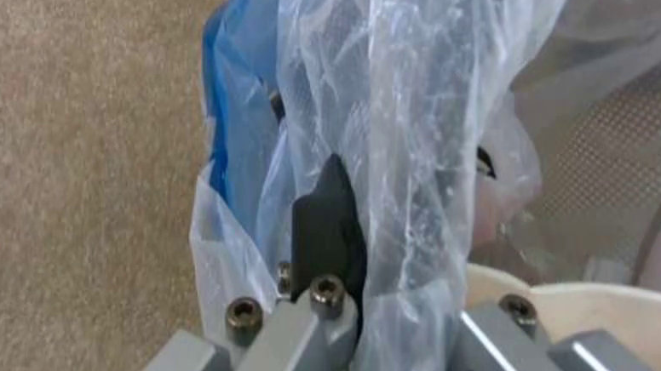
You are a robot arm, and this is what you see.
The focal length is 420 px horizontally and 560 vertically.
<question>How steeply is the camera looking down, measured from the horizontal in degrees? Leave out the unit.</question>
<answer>64</answer>
